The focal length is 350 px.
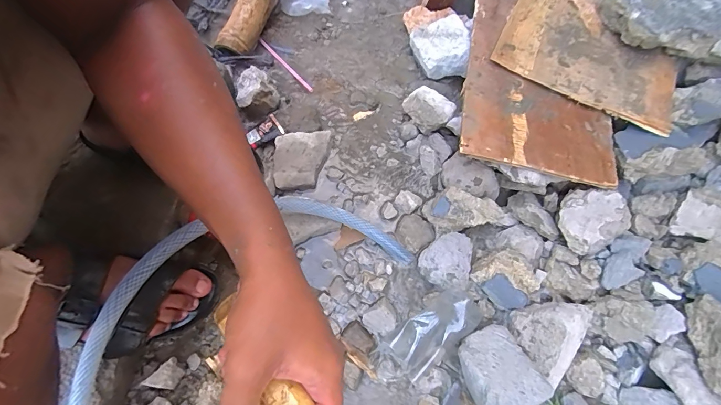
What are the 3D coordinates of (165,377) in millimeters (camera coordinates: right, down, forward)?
(-239, 215, 426)

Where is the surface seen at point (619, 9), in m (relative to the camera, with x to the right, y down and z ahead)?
(0.447, -0.333, 0.597)

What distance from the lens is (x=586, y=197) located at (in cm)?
51.6

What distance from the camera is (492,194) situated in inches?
22.31

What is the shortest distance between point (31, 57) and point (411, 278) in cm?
48.1

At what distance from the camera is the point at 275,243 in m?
0.23

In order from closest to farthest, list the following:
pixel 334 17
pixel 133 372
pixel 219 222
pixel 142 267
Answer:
pixel 219 222, pixel 142 267, pixel 133 372, pixel 334 17

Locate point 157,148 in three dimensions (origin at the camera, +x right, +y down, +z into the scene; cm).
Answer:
(-14.3, -3.8, 24.4)

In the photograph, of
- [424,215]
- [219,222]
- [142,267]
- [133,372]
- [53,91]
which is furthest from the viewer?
[424,215]

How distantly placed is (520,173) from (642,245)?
8.51 inches

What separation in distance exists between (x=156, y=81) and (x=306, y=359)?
0.699 ft

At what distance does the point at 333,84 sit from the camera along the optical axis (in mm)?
673

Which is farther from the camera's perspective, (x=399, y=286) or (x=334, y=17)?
(x=334, y=17)

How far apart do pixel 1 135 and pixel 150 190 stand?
234 millimetres

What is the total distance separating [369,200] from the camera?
56.4 centimetres

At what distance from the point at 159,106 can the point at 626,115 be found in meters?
0.65

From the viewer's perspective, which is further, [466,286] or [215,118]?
[466,286]

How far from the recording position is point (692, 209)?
1.786 ft

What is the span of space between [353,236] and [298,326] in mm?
320

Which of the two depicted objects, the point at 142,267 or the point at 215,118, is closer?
the point at 215,118

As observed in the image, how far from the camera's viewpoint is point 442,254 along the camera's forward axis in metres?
0.52

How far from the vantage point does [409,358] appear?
0.47 metres

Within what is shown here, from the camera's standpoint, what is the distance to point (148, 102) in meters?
0.24
